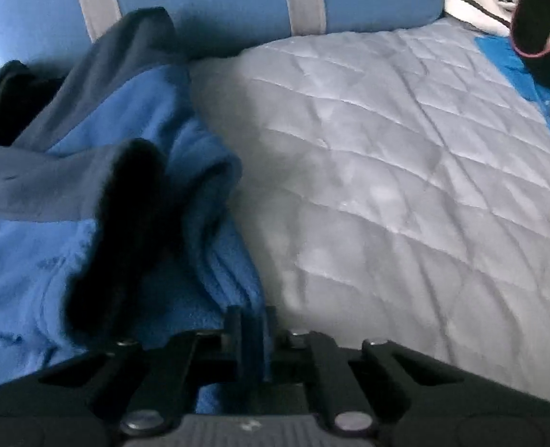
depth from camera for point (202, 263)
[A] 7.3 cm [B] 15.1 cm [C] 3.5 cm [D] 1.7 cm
[B]
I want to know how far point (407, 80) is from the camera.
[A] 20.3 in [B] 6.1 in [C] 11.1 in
[C]
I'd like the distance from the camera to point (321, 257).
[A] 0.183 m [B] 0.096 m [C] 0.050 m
[A]
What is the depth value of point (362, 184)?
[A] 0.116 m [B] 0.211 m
[B]
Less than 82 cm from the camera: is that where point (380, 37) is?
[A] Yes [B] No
[A]
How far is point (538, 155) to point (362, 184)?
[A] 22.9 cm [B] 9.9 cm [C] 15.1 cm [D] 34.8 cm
[C]
